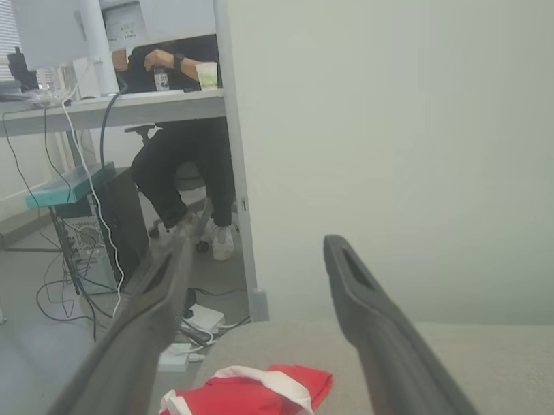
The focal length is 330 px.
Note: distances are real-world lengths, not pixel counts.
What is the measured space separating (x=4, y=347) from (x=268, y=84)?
4.435 feet

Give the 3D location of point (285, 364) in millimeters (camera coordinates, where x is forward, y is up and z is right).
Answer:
(491, -236, 12)

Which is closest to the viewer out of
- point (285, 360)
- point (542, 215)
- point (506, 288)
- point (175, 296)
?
point (175, 296)

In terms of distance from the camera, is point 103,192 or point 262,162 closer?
point 262,162

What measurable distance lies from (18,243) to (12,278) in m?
0.58

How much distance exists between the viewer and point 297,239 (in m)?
0.87

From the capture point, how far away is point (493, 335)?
20.10 inches

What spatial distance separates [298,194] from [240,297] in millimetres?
740

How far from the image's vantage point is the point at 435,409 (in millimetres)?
54

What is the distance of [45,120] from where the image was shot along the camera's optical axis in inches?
35.48

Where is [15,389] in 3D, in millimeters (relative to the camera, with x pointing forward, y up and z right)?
(973, -579, -830)

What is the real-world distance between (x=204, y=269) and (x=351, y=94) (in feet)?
3.91

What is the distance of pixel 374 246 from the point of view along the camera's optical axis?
2.741ft

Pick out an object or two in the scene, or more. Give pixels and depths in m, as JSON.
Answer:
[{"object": "person", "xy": [180, 144], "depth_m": 1.662}, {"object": "desk", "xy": [31, 121], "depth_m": 0.930}]

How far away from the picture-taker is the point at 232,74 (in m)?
0.76

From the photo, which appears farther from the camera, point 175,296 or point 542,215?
point 542,215

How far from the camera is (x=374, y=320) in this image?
0.237ft

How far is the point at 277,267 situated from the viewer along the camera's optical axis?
0.91 meters
